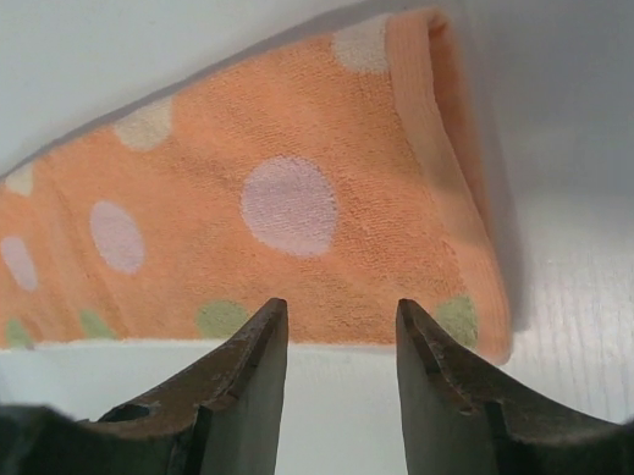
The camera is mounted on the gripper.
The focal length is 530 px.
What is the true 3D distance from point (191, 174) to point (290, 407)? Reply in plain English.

My estimate is 124 mm.

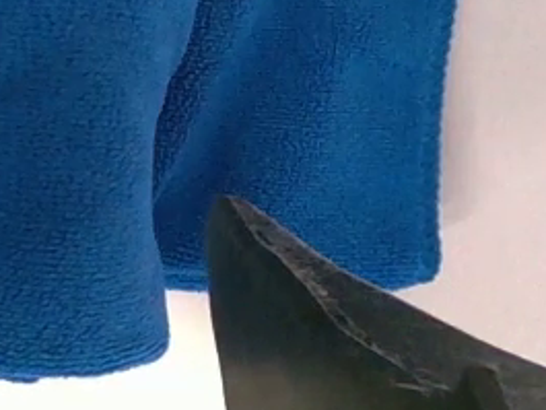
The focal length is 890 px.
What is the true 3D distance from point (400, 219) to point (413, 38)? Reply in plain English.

My estimate is 43 mm.

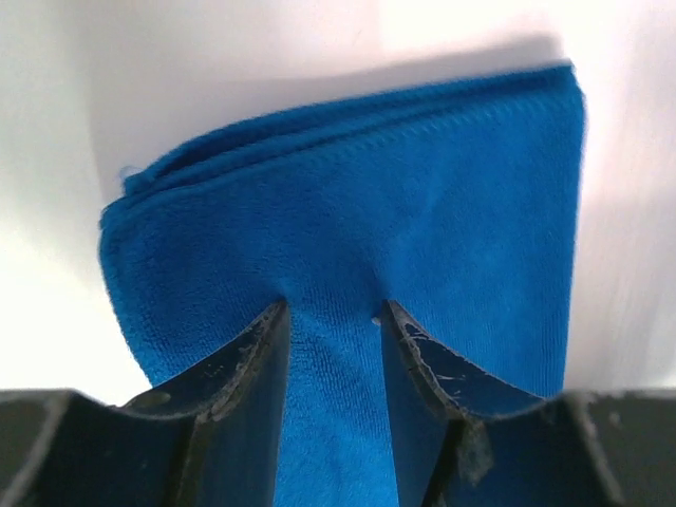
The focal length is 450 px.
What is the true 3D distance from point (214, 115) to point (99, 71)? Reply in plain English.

My estimate is 30 mm.

